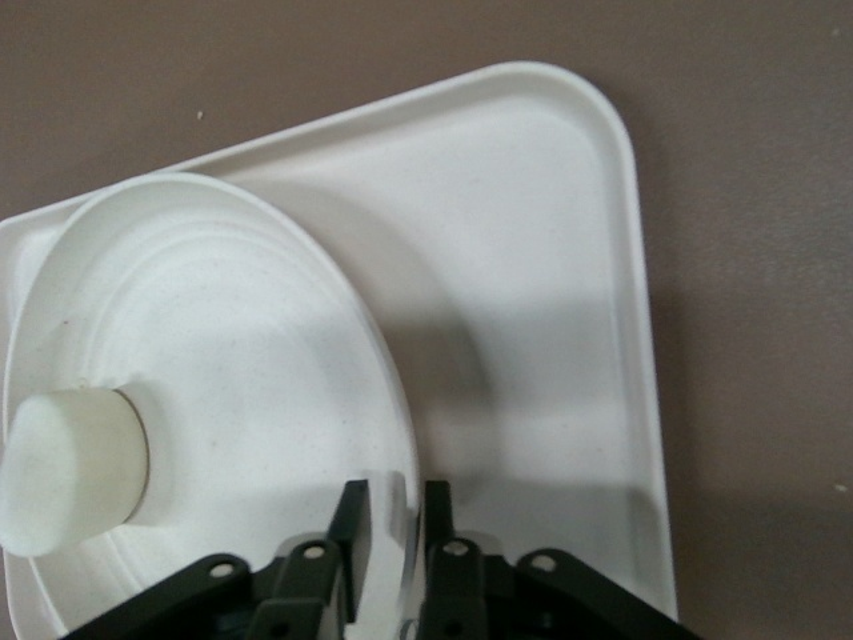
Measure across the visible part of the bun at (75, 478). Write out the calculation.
Real span ≈ 5.9 cm
Opposite edges: (75, 390), (75, 546)
Apparent span = 546 − 390 = 156 px
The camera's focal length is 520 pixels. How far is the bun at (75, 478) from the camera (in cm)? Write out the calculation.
Distance from the camera = focal length × real span ÷ apparent span = 520 × 5.9 ÷ 156 = 19.7 cm
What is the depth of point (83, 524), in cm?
19.4
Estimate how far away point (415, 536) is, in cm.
14.3
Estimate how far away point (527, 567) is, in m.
0.109
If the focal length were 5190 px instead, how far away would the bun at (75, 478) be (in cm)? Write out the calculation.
Distance from the camera = focal length × real span ÷ apparent span = 5190 × 5.9 ÷ 156 = 196.3 cm
